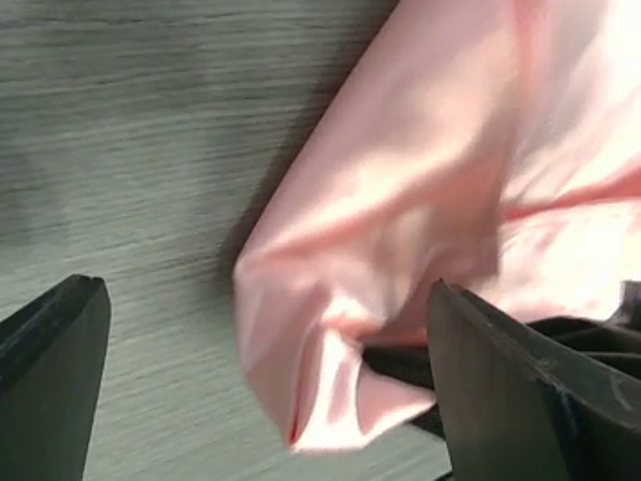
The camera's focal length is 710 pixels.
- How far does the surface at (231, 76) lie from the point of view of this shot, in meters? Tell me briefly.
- The range from the camera to the surface at (231, 76) is 0.165 m.
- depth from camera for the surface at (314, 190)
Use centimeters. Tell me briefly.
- The surface at (314, 190) is at a depth of 19.3 cm.
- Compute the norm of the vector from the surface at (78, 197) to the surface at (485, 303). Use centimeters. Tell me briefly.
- Between the surface at (78, 197) and the surface at (485, 303), the distance is 9.1 cm.
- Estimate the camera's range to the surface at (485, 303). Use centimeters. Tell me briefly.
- The z-distance from the camera to the surface at (485, 303) is 12.7 cm.
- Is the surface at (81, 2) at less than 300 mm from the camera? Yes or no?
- Yes
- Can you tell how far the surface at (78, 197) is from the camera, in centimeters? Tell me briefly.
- The surface at (78, 197) lies at roughly 15.7 cm from the camera.
